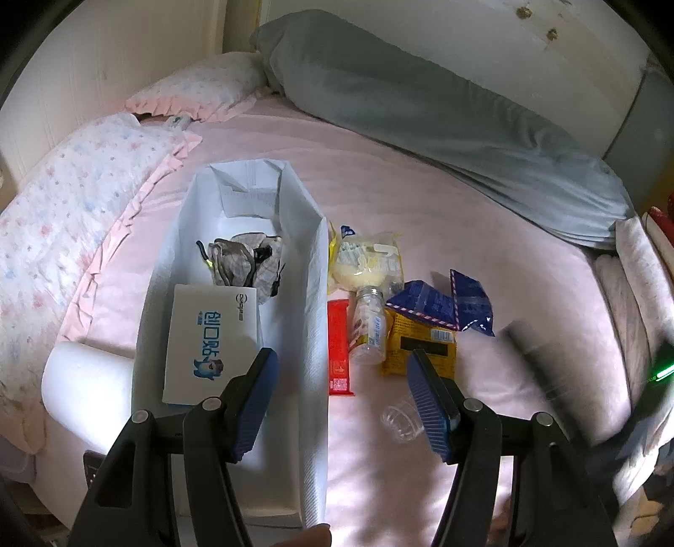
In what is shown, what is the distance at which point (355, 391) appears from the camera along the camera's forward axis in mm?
233

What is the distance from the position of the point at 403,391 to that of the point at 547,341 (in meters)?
0.270

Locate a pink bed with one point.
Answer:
(421, 177)

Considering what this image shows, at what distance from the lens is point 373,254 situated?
279 millimetres

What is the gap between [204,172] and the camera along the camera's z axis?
9.34 inches

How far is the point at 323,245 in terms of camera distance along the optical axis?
0.201 meters

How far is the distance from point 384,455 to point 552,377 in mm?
284

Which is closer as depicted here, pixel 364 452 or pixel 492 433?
pixel 492 433

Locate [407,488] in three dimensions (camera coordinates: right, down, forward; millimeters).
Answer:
(62, 190, 184)

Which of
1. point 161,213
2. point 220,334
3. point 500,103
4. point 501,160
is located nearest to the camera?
point 220,334

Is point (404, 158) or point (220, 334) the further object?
point (404, 158)

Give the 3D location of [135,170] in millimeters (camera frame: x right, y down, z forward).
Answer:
(-329, -185, 288)

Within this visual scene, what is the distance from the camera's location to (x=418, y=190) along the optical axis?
0.441 metres

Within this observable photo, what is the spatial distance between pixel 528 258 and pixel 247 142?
0.602 m

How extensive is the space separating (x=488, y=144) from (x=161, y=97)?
82.1 centimetres

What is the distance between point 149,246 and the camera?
0.276m

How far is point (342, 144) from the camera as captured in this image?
0.488m

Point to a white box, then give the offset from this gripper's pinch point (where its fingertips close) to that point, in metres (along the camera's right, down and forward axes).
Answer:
(211, 341), offset (-0.077, -0.002, 0.008)

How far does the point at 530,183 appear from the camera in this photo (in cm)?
43.3
